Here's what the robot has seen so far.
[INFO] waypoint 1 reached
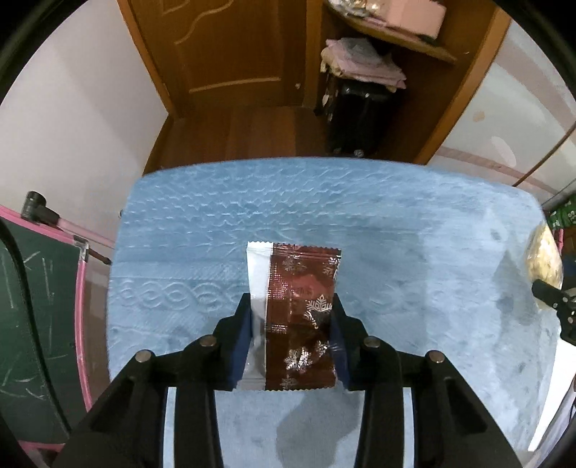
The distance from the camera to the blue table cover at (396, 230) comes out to 168 millimetres.
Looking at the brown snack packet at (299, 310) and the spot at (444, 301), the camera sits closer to the brown snack packet at (299, 310).
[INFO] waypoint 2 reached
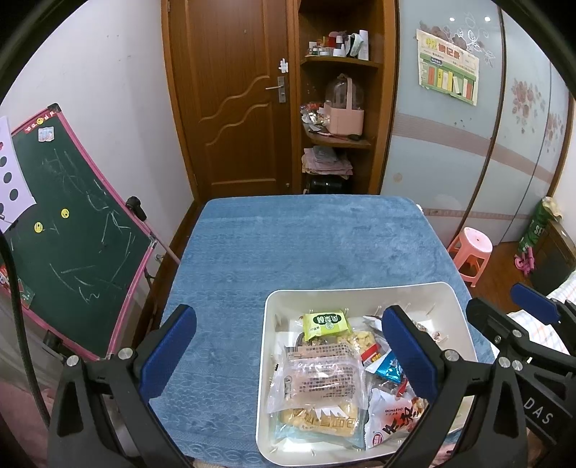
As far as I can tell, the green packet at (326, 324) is 316 millimetres from the camera.
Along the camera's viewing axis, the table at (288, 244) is 510 millimetres out.
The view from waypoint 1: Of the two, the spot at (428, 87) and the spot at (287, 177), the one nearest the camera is the spot at (287, 177).
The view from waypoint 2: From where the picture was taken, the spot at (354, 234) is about 529 millimetres away.
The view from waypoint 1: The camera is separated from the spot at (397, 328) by 143 millimetres.
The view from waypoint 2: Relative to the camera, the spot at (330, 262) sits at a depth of 468 millimetres.
